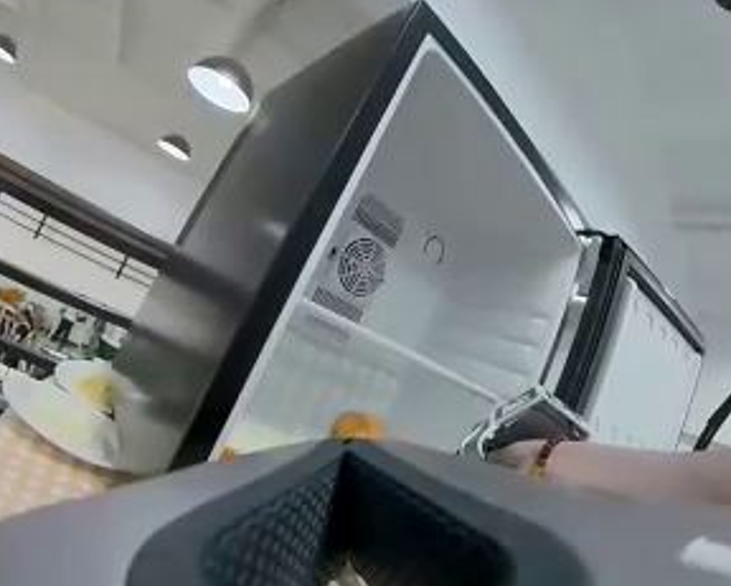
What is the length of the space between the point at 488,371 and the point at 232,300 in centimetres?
38.1

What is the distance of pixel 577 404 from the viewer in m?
0.434

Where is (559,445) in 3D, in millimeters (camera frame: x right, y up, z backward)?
(174, -139, -317)

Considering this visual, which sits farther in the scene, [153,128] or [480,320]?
[153,128]

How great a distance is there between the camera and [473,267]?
0.599 metres

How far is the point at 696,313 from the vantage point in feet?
14.393

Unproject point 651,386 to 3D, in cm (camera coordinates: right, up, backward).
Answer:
(44.4, -15.4, -51.8)

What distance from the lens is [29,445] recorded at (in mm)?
269

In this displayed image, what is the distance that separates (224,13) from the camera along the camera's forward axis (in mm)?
2639

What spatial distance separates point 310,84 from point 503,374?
0.422 metres

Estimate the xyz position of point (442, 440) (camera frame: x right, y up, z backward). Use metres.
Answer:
(0.107, -0.204, -0.512)

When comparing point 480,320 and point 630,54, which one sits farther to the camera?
point 630,54

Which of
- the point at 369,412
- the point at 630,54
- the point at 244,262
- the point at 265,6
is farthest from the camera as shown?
the point at 265,6

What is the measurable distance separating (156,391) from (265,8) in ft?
10.829

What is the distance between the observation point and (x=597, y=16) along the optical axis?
187.1cm

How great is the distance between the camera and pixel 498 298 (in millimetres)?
544

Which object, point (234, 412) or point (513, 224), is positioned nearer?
point (234, 412)

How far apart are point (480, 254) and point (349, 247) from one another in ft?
0.745

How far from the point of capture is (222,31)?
111.27 inches

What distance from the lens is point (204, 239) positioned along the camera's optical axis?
1.223 feet

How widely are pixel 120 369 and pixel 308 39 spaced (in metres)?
3.182

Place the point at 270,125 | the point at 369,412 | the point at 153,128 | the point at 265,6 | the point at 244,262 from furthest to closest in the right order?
the point at 153,128, the point at 265,6, the point at 369,412, the point at 270,125, the point at 244,262

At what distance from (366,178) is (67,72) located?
4.539 meters
